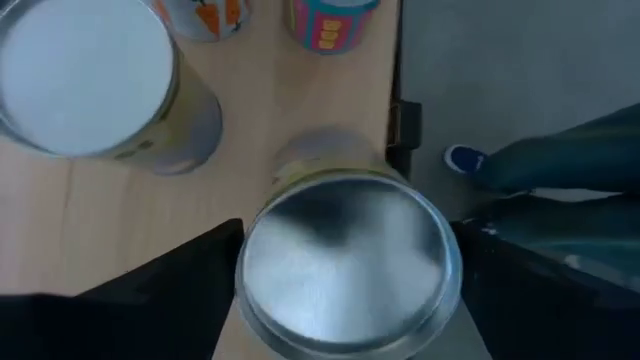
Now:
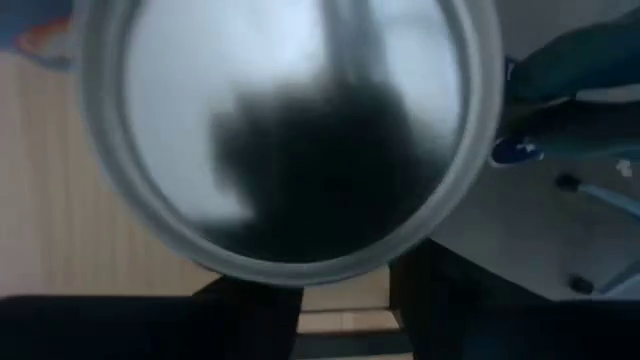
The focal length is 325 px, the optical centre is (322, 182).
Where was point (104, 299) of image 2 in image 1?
on the gripper
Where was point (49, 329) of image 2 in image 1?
on the gripper
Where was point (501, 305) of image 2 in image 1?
on the gripper
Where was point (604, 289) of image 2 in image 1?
out of view
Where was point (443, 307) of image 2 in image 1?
on the gripper
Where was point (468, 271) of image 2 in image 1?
on the gripper
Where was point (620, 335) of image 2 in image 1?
on the gripper
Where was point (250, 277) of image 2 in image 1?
on the gripper
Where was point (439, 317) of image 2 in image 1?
on the gripper
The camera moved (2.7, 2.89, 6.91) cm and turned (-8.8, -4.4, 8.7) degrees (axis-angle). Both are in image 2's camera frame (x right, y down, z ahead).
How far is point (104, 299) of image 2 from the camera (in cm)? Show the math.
Match in image 1: it moves with the camera, so can't triangulate
Estimated depth ≈ 3.5 cm
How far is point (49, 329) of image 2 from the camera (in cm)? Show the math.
Match in image 1: it moves with the camera, so can't triangulate
Estimated depth ≈ 3.5 cm
